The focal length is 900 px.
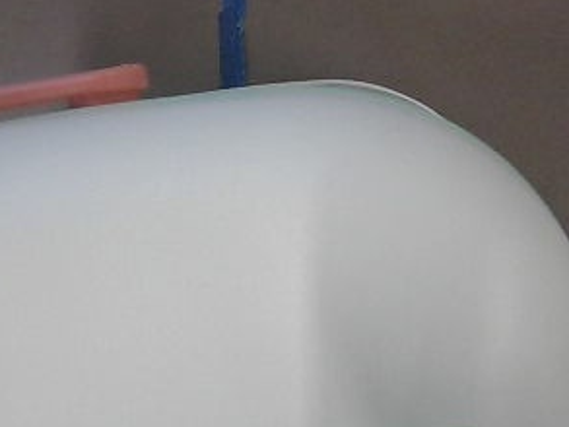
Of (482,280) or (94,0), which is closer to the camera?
(482,280)

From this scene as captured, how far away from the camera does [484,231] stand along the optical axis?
0.509 feet

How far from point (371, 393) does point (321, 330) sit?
0.54 inches

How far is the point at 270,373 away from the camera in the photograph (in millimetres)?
152

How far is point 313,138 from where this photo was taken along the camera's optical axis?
0.513 feet

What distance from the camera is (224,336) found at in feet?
0.50

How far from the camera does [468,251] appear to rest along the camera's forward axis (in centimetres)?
15.4

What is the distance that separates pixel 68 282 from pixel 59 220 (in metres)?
0.01

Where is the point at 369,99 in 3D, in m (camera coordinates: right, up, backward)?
(0.016, 0.021, -0.166)

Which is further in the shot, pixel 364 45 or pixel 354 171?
pixel 364 45

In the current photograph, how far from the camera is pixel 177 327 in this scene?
0.15 metres

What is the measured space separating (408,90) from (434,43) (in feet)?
0.06

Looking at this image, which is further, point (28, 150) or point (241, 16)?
point (241, 16)

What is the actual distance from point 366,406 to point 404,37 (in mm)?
192

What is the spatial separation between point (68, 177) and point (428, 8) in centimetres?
18.8

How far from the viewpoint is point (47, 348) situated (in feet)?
0.51

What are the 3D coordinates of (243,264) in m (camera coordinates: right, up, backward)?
(-0.007, -0.009, -0.152)

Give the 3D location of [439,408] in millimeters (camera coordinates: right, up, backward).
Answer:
(26, -33, -152)

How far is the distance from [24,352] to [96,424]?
0.02 meters

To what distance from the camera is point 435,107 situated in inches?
12.56

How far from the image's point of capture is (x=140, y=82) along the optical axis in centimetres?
19.1
